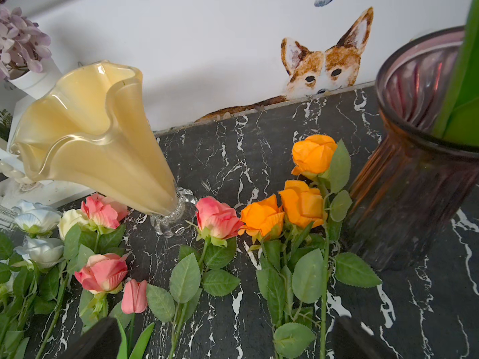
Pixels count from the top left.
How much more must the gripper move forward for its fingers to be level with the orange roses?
8.0 inches
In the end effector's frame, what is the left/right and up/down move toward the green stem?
Right 4.5 inches; up 3.7 inches
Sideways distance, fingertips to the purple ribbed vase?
Right 4.3 inches
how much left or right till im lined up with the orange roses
Right 3.9 inches
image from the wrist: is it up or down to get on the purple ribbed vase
Up
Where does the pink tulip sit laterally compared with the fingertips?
Left 5.4 inches
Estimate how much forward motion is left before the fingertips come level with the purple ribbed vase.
2.3 inches
